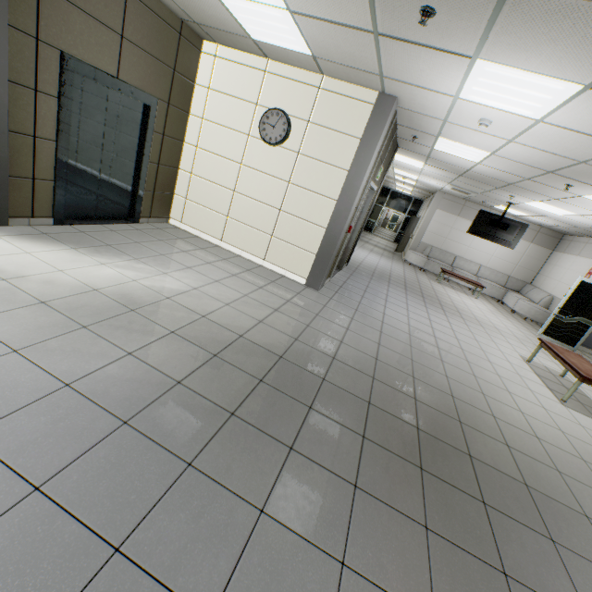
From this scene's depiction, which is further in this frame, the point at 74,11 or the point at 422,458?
the point at 74,11

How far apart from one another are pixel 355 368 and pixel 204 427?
1947 mm

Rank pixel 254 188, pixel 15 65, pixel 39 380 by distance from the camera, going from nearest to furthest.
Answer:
pixel 39 380, pixel 15 65, pixel 254 188

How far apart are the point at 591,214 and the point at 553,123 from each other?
5.21 meters

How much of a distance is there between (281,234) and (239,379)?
3.51 m

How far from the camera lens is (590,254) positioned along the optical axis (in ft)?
31.8

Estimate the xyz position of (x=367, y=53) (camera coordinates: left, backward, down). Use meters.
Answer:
(-0.84, -3.48, -2.86)

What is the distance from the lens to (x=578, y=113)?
10.1 ft

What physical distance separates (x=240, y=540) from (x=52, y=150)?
4795 millimetres

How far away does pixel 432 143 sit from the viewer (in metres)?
6.14

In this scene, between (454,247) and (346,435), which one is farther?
(454,247)

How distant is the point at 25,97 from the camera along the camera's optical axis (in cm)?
334

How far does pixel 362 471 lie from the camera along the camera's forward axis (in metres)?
2.17

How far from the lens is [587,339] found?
30.0 ft

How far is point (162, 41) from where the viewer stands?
4488mm

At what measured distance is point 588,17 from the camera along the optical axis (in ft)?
6.39

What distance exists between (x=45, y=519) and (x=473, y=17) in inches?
165

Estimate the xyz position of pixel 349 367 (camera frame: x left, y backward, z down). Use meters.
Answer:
(-0.62, -3.44, 0.83)

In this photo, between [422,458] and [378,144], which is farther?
[378,144]

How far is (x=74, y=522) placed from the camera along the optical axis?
1.36 meters

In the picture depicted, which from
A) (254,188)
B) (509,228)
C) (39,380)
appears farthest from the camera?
(509,228)

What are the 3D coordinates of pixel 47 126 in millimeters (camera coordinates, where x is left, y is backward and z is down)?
(3055, -3641, -2088)

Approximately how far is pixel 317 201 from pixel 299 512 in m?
4.55
